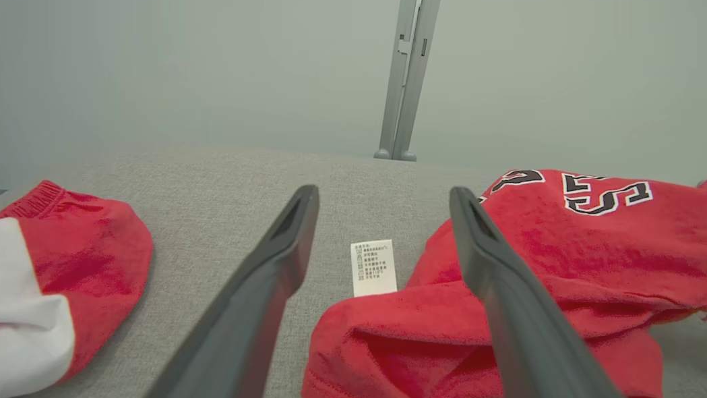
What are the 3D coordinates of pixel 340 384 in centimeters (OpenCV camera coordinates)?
(-0.6, 9.5, 17.4)

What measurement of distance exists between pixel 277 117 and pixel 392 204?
48.2 centimetres

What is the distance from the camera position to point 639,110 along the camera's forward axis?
0.768m

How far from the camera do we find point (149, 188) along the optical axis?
349 millimetres

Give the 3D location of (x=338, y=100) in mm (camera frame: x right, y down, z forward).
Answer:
(-31, -220, 729)

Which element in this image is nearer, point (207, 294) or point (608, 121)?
point (207, 294)

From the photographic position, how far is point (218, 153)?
0.433 metres

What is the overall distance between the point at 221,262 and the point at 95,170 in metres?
0.236

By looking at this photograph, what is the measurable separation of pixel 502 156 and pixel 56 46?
1005 millimetres

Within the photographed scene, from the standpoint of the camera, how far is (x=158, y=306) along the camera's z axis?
231 mm

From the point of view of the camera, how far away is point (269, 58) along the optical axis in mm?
674

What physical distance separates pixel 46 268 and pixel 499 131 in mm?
821

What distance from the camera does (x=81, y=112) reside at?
2.346 feet

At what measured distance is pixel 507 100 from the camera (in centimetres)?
73.8

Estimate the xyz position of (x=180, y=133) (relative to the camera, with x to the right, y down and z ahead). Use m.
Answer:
(-0.388, -0.147, 0.754)

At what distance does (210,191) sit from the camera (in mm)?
350

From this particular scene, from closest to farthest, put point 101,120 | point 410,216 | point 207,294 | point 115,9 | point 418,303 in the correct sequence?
1. point 418,303
2. point 207,294
3. point 410,216
4. point 115,9
5. point 101,120

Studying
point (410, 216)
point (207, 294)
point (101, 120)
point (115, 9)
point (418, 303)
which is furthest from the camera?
point (101, 120)

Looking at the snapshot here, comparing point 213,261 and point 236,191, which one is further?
point 236,191

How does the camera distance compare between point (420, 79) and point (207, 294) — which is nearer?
point (207, 294)

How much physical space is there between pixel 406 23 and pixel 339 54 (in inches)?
5.99

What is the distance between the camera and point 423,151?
808 mm

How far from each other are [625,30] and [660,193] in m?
0.688
